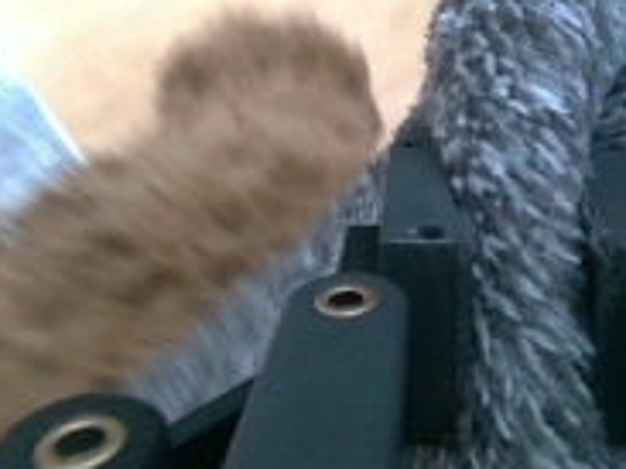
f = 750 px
Input: Between the spot at (x=422, y=220) and the spot at (x=381, y=395), which is nearer the lens? Answer in a sentence.
Output: The nearer one is the spot at (x=381, y=395).
Input: What's the spatial distance between the spot at (x=446, y=217) and the spot at (x=422, y=220)? Tell me briefly.
Output: approx 3 millimetres
Input: What distance separates the spot at (x=381, y=395) from the spot at (x=408, y=231)? Tell me briefly.
Output: approx 25 millimetres
Input: How much distance separates the camera from the spot at (x=446, y=217)? Tell me briefly.
Output: Somewhere near 86 millimetres.
Input: How far is the spot at (x=460, y=107) from me, looking through this camera? Answer in a sentence.
Output: The spot at (x=460, y=107) sits about 95 millimetres away.
Input: For this image, determine the depth of the spot at (x=456, y=162). Tell me briefly.
Output: About 94 millimetres from the camera.
Input: Please report the distance between the lens and the spot at (x=408, y=231). Tell me briefly.
Output: Around 84 millimetres.
Input: Distance of the spot at (x=576, y=302) from the lens? Tell me briefly.
Output: Around 85 millimetres.
